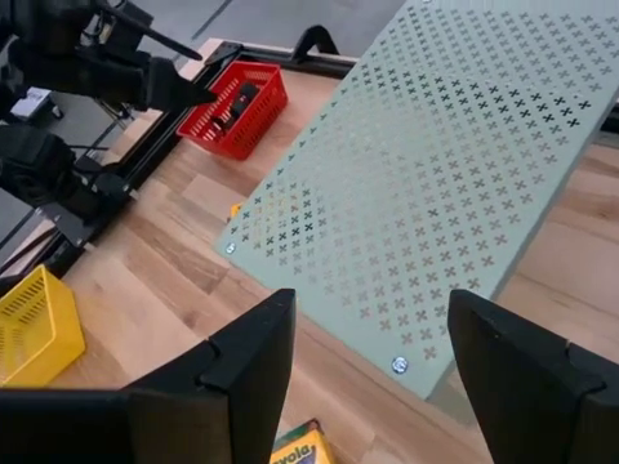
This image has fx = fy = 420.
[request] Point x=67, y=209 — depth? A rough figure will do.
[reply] roughly 0.67 metres
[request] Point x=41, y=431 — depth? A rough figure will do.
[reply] roughly 0.04 metres
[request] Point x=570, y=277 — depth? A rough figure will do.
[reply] roughly 0.34 metres
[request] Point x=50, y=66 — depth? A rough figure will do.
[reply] roughly 0.46 metres
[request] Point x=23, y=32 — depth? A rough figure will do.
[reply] roughly 0.42 metres
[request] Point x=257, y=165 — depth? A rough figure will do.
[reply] roughly 0.61 metres
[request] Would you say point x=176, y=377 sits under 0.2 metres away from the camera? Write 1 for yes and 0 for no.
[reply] 1
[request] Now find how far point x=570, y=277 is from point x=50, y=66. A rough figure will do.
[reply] roughly 0.55 metres
